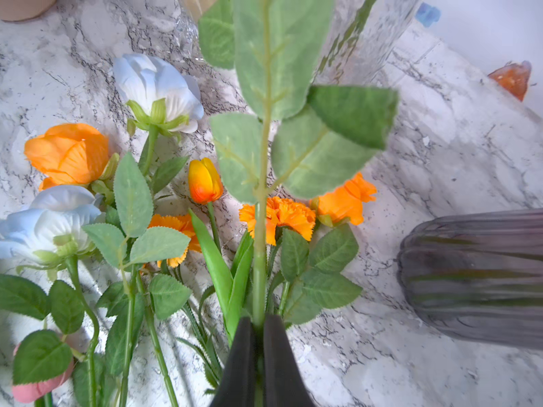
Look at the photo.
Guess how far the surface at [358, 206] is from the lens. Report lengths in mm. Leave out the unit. 205
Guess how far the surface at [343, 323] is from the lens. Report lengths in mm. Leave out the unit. 227
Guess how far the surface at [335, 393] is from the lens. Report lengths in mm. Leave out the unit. 211
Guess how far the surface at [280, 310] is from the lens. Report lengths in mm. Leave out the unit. 210
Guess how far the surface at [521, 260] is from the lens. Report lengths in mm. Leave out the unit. 158
